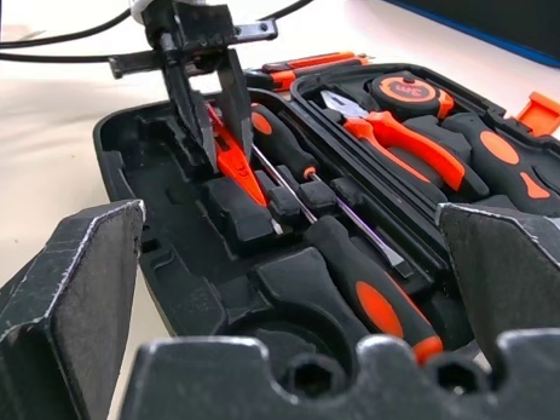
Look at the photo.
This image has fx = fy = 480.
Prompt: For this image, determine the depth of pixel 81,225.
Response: 7.6cm

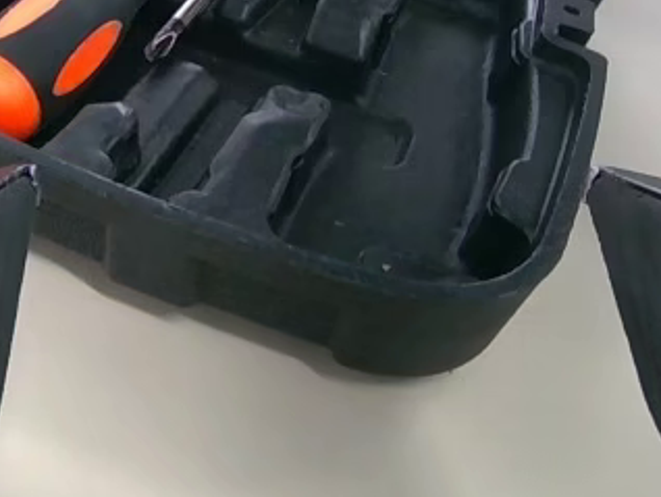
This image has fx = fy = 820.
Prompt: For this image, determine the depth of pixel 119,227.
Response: 14.1cm

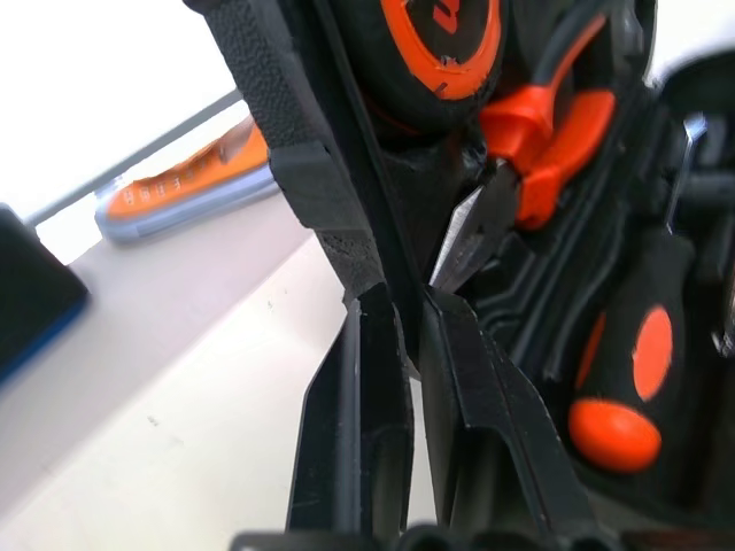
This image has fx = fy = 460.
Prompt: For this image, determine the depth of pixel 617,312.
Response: 14.1cm

